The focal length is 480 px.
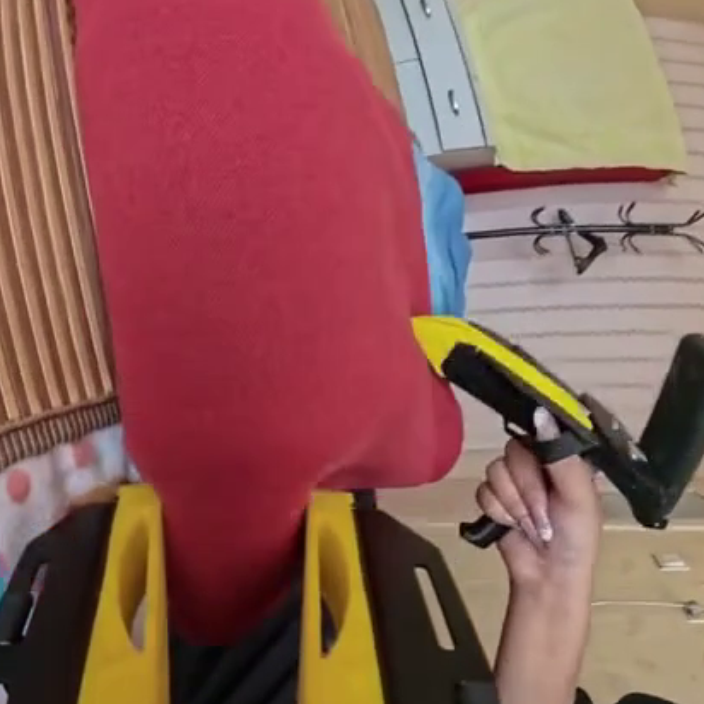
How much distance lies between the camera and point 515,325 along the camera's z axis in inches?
113.23

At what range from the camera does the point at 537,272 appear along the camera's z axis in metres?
2.79

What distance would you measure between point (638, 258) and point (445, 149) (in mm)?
1268

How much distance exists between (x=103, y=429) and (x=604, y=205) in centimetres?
303.7

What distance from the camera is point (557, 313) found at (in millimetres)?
2802

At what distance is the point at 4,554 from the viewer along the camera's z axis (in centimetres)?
12.7

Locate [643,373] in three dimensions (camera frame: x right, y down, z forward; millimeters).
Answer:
(1758, 19, 2724)

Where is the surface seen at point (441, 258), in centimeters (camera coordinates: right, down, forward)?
(13.2, -13.9, 72.4)

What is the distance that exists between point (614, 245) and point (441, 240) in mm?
2422

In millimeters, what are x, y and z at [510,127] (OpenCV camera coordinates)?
(845, -1196, 2441)

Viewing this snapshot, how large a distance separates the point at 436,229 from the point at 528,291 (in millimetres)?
2293

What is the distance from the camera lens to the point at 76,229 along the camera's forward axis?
7.36 inches

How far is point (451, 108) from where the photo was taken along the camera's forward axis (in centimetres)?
232.3

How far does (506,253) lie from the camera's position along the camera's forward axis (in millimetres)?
2817

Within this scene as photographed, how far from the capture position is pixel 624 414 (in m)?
2.75

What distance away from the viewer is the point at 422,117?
2350 mm
